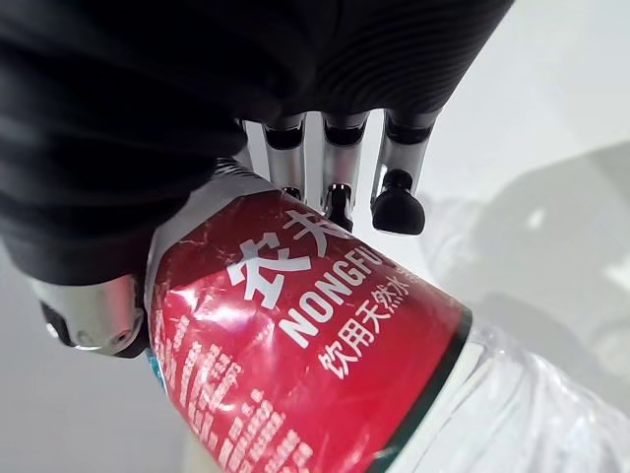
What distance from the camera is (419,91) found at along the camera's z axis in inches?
2.72

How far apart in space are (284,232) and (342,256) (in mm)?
16

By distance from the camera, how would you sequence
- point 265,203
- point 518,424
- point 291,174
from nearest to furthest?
1. point 518,424
2. point 265,203
3. point 291,174

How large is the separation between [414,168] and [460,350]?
8.4 cm

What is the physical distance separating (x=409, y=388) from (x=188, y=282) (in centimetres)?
5.3

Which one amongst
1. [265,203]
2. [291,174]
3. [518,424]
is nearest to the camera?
[518,424]

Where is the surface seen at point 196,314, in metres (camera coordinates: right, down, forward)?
(-0.025, 0.016, 0.068)

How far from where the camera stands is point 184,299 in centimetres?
7.0

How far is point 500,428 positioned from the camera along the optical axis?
0.178 feet

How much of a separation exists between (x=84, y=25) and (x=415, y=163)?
4.40 inches

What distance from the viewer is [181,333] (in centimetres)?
6.9

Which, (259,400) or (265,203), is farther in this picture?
(265,203)

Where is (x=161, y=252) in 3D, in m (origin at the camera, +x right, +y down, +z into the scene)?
(-0.036, 0.001, 0.075)

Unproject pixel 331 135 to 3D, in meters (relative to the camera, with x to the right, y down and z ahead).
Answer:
(0.011, -0.047, 0.125)

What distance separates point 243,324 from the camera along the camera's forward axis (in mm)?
65

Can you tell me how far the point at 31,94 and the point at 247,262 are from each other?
45mm

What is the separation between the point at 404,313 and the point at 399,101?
51 millimetres

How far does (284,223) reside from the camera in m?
0.08

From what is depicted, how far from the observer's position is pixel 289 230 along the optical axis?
7.5cm

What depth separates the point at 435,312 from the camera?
65mm

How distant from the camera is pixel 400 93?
0.225 ft

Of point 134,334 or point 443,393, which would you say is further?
point 134,334

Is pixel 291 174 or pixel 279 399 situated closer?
pixel 279 399
